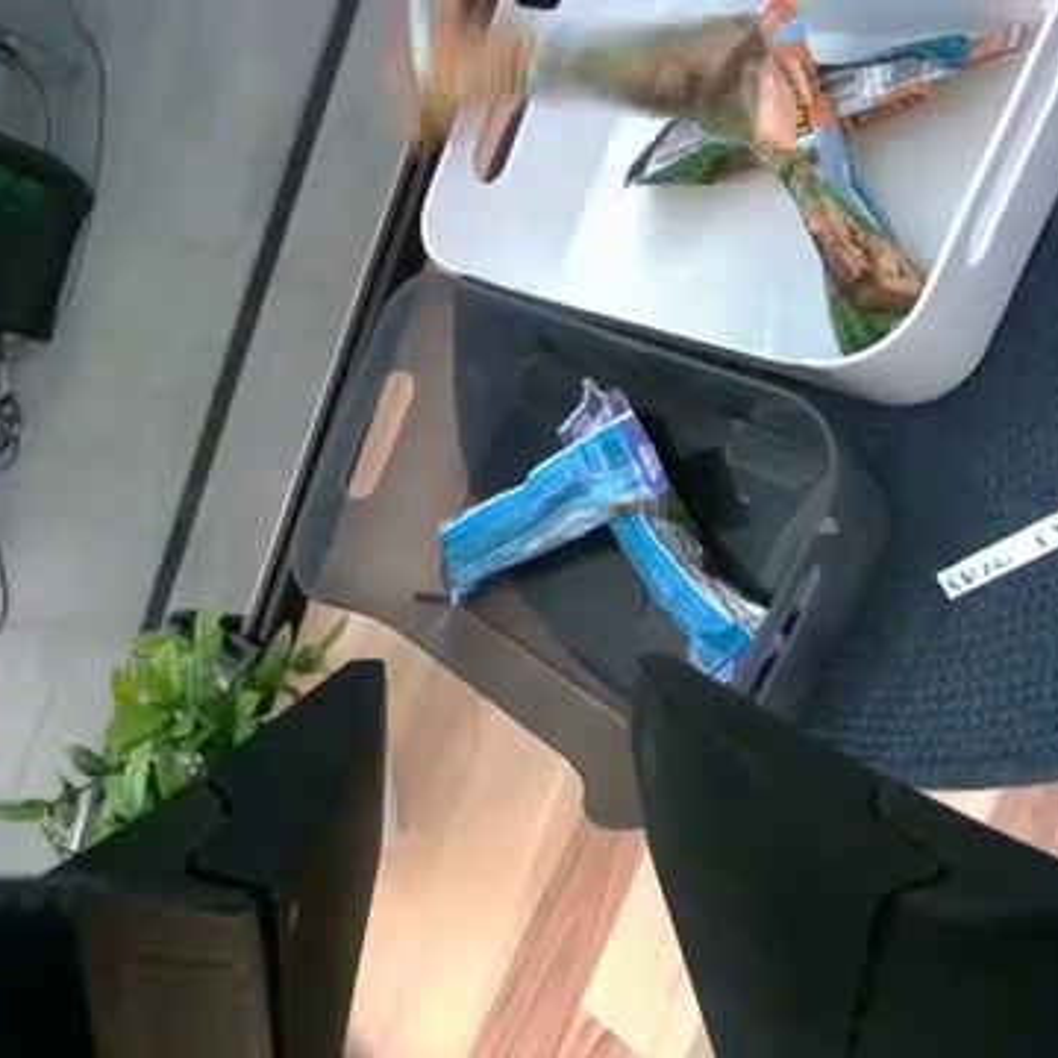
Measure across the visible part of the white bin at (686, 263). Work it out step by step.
Physical span ~ 20.8 cm
Edge pixels: (427, 202), (1053, 202)
Span in the image = 1053 - 427 = 626 px
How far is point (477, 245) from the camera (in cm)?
37.8
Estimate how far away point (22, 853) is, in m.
2.528
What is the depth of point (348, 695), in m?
0.094
